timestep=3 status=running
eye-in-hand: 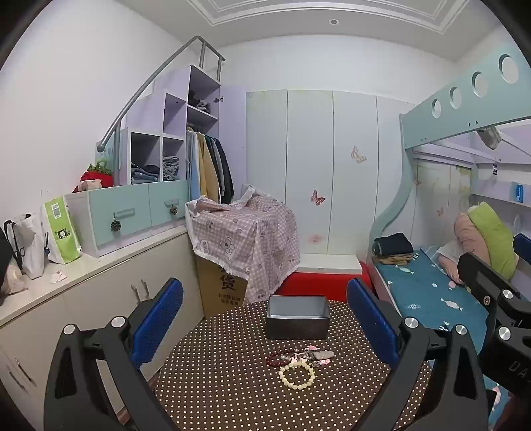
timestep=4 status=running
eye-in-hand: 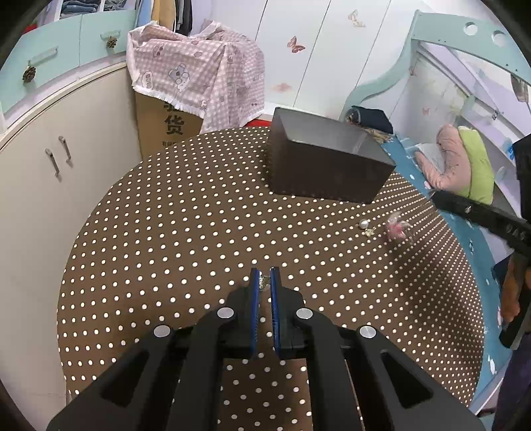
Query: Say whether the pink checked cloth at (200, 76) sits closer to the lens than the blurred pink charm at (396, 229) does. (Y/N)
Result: N
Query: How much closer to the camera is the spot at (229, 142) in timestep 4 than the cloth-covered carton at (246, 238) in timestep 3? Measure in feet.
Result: 2.6ft
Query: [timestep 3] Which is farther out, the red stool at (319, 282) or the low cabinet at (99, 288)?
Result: The red stool
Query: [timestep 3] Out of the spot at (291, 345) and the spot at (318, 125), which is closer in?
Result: The spot at (291, 345)
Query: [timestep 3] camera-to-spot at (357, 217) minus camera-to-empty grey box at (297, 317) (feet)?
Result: ~4.1ft
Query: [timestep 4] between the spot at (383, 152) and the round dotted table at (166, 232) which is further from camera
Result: The spot at (383, 152)
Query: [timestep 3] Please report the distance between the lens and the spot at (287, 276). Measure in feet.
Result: ~5.0ft
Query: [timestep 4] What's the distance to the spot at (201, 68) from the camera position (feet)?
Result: ~1.9ft
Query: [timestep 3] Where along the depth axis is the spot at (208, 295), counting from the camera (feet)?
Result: ~4.3ft
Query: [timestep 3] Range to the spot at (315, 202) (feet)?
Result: ~5.7ft
